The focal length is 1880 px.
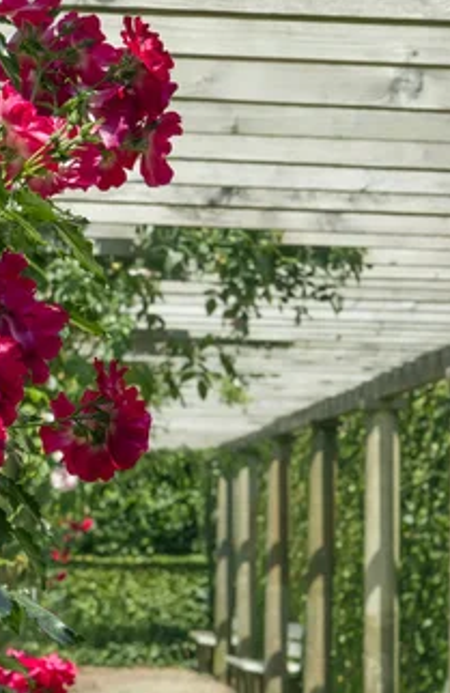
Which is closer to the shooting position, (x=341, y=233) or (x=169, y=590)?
(x=341, y=233)

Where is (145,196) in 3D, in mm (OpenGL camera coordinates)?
(-244, 459, -5824)

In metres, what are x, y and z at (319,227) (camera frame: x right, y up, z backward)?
(0.32, 0.40, -6.37)

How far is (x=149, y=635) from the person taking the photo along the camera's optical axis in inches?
925

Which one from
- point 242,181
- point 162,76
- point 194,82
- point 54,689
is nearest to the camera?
point 162,76

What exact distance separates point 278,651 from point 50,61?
46.4 ft

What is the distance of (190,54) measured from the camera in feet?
14.8

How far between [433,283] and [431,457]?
171 inches

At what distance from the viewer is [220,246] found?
697 cm

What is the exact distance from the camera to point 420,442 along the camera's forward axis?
40.4 feet

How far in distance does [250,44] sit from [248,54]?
3 cm

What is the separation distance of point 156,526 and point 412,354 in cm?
1438

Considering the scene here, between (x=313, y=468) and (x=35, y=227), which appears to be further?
(x=313, y=468)

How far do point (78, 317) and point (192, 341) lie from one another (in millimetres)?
6857

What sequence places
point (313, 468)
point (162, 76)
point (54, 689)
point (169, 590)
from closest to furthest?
point (162, 76), point (54, 689), point (313, 468), point (169, 590)

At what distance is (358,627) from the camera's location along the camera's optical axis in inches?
558

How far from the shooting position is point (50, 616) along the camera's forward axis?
5.87 ft

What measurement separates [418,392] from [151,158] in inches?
416

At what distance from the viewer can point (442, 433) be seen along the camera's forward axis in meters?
11.6

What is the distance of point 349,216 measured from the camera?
6.37m

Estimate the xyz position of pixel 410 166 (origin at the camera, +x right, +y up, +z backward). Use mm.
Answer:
(532, 516, -5429)

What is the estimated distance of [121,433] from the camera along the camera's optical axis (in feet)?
6.19

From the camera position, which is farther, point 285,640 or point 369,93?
point 285,640
